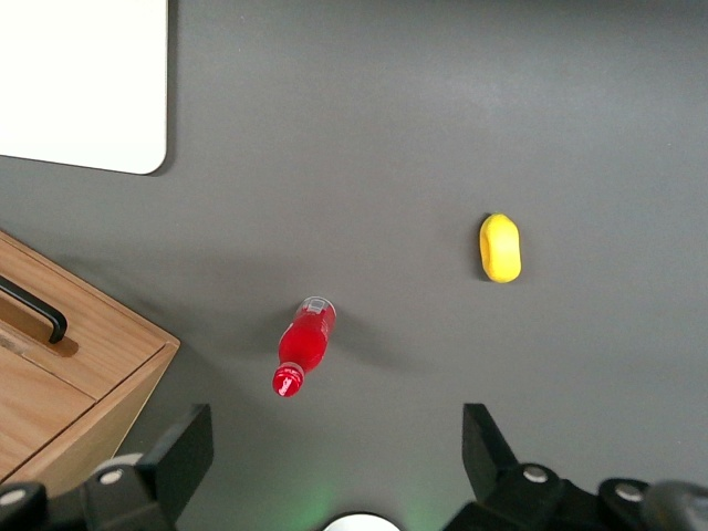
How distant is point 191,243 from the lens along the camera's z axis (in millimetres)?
563

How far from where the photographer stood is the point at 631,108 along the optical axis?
0.503 metres

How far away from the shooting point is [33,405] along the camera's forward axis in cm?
39.3

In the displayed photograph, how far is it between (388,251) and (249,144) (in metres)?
0.221

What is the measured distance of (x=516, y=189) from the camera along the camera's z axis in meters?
0.531

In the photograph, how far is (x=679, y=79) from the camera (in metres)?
0.493

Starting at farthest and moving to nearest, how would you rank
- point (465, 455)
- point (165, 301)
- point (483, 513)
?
point (165, 301) > point (465, 455) > point (483, 513)

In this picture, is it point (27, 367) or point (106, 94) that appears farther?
point (106, 94)

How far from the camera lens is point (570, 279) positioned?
55.9cm

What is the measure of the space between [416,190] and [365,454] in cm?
39.7

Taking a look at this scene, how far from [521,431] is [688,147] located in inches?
17.08

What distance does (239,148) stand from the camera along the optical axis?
529 millimetres

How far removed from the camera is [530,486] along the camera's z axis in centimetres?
9.0

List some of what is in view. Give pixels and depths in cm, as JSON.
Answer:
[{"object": "wooden drawer cabinet", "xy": [55, 366], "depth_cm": 44.2}, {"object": "cream tray", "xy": [81, 81], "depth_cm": 51.3}, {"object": "coke bottle", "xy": [306, 344], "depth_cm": 45.9}, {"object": "yellow lemon", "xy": [500, 247], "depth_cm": 50.2}]

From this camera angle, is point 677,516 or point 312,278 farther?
point 312,278

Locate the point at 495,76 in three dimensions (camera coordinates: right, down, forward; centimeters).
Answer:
(16.0, -22.3, 49.8)

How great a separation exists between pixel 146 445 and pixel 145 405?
0.071 meters

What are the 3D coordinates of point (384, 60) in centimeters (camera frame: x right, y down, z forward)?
(3.0, -24.1, 49.7)
